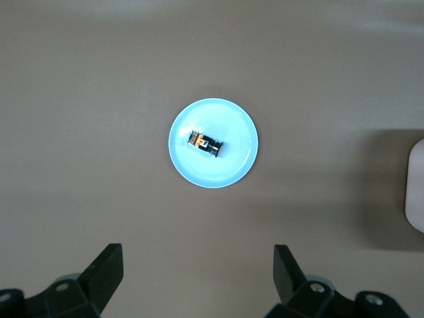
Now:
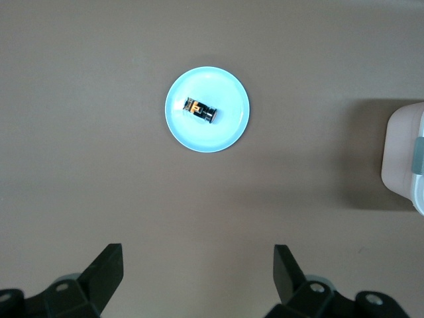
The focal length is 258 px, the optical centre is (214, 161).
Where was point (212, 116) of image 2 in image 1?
[218, 149]
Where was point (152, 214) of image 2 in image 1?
[155, 254]
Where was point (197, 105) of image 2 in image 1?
[202, 138]
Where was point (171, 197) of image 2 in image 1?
[175, 235]
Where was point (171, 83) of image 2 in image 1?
[176, 115]
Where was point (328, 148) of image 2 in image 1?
[344, 182]
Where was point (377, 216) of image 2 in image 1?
[403, 257]
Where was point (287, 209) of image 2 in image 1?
[302, 248]
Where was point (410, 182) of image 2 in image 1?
out of view
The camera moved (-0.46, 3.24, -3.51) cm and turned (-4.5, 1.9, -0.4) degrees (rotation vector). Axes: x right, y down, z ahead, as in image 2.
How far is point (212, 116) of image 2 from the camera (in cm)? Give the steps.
Same point in image 1: (218, 149)
Lens distortion: small
Corrected for the turn = (218, 149) rotated by (4.5, -1.9, 0.4) degrees = (210, 129)
Shift in y = 129 - 116 = 13 px
Pixels from centre = 129 - 161 = -32 px
Depth = (focal length * move down - pixels from centre * move ahead) / shift = (258 * 3.24 - (-32) * (-3.51)) / 13 = (835.92 - 112.32) / 13 = 723.6 / 13 = 55.7 cm
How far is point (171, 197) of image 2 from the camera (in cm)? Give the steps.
Same point in image 1: (175, 235)
Lens distortion: small
Corrected for the turn = (175, 235) rotated by (4.5, -1.9, 0.4) degrees = (167, 214)
Shift in y = 214 - 197 = 17 px
Pixels from centre = 214 - 161 = 53 px
Depth = (focal length * move down - pixels from centre * move ahead) / shift = (258 * 3.24 - 53 * (-3.51)) / 17 = (835.92 - (-186.03)) / 17 = 1021.95 / 17 = 60.1 cm
